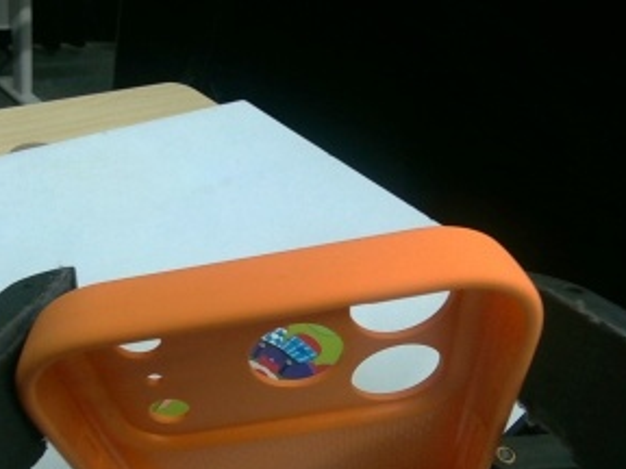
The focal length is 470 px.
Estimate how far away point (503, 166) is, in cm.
79.8
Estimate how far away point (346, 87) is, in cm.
103.2
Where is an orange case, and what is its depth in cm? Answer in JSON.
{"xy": [194, 439], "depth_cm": 9.3}
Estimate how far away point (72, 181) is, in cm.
35.1
